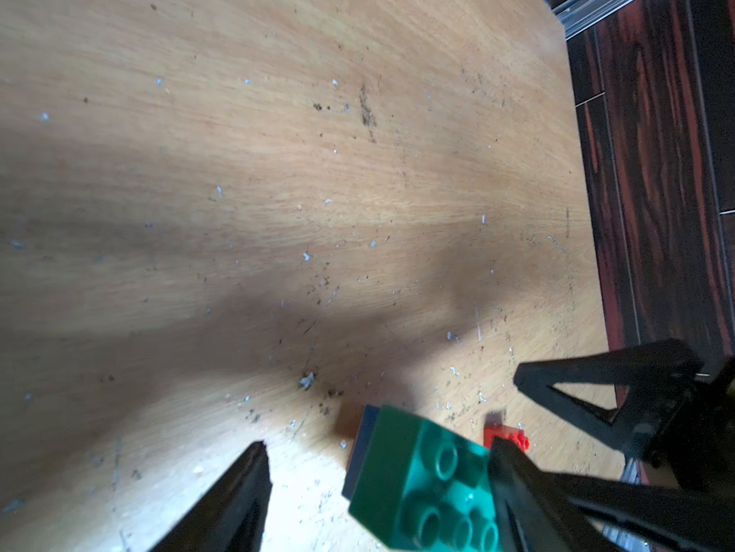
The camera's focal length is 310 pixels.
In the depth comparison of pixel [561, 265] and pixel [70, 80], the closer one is pixel [70, 80].
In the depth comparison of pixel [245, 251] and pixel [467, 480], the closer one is pixel [467, 480].
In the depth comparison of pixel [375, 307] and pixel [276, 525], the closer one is pixel [276, 525].
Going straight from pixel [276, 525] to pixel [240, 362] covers 0.07 m.
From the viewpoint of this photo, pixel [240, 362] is 0.13 m away.
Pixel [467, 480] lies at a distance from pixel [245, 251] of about 0.12 m.
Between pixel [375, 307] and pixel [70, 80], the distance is 0.15 m.
